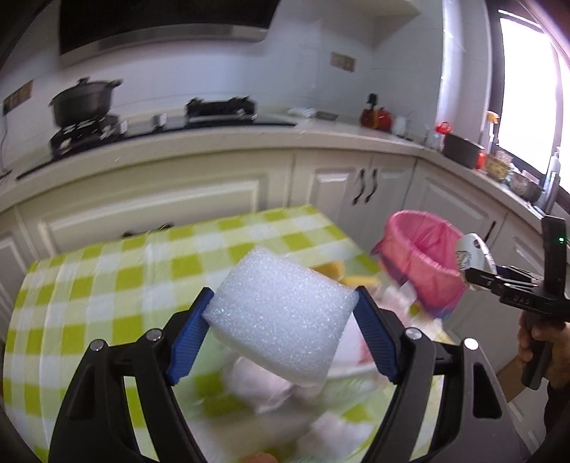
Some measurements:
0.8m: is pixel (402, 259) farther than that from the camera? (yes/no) no
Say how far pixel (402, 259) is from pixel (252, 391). 0.334m
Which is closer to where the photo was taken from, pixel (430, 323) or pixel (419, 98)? pixel (430, 323)
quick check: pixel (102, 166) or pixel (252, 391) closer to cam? pixel (252, 391)
